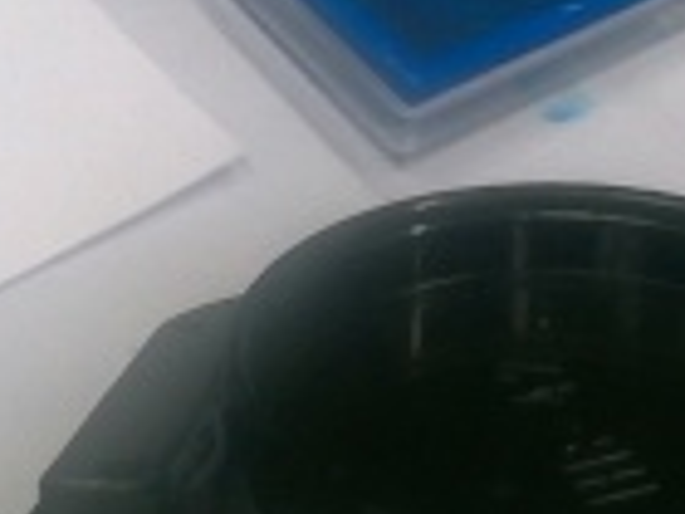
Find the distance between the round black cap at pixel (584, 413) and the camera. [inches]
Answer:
3.4 inches
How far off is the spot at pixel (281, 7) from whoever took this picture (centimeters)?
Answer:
20.1 centimeters
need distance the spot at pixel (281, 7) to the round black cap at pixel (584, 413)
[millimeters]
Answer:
133 millimeters
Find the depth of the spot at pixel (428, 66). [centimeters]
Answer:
18.7 centimeters
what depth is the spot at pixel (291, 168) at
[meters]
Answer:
0.189 meters
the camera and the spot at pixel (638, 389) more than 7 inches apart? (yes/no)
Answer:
No
